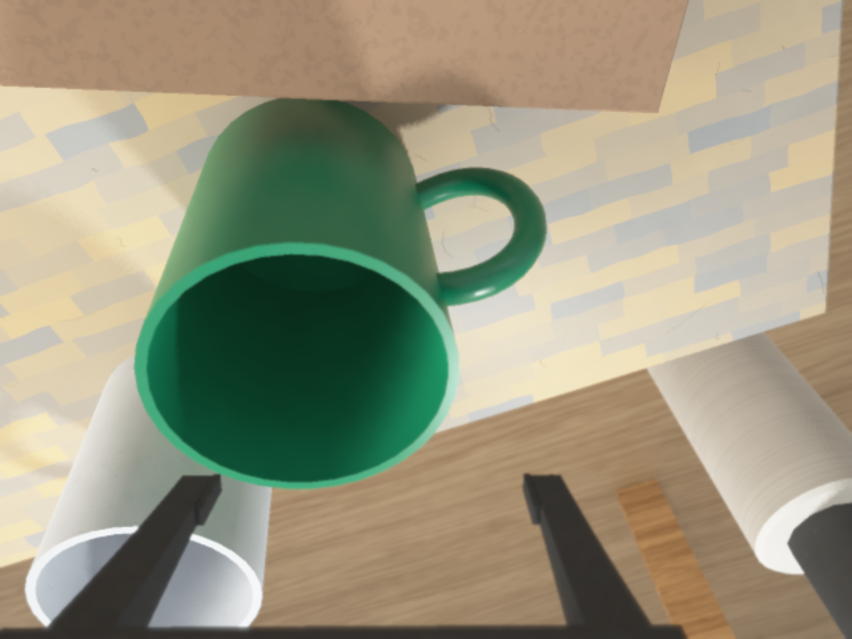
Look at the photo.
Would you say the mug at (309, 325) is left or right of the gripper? left
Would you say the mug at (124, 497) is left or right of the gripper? left
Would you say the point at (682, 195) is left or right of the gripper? right
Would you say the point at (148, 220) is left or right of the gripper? left
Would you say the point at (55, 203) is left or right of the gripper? left
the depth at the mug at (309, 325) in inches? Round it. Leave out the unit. 11
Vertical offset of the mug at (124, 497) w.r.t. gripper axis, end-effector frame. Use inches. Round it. 2 down
